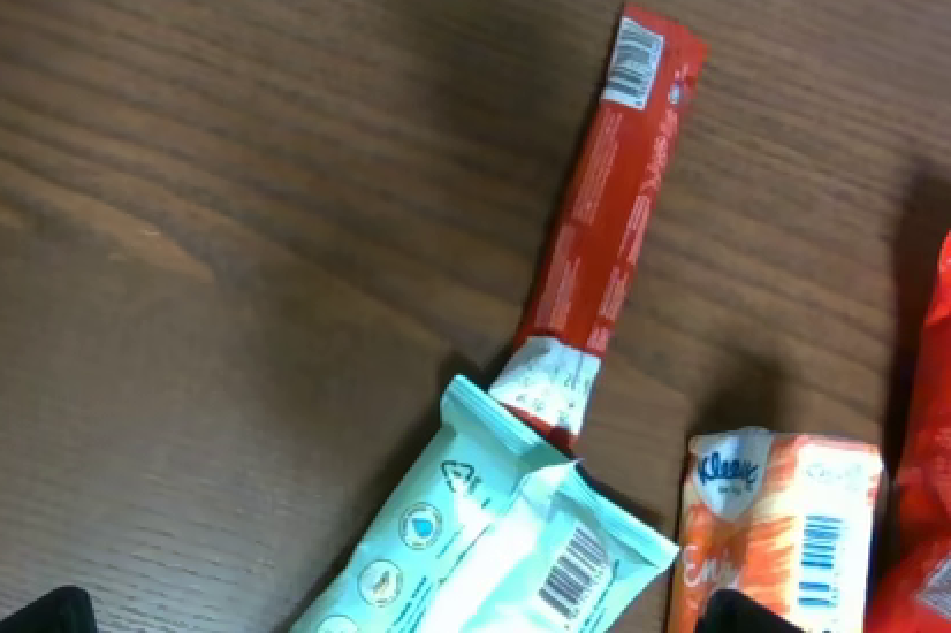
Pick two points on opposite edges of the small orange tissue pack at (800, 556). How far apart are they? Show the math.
True size ≈ 5.1 cm
Edges: (681, 543), (868, 564)
Size in the image = sqrt((868 - 681)^2 + (564 - 543)^2) = 188 px
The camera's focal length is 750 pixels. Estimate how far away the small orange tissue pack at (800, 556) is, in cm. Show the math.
Depth = focal length * true size / size in the image = 750 * 5.1 / 188 = 20.3 cm
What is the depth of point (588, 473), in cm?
24.0
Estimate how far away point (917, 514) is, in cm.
22.9
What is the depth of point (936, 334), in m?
0.231
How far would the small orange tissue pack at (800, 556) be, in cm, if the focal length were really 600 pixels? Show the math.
Depth = focal length * true size / size in the image = 600 * 5.1 / 188 = 16.3 cm
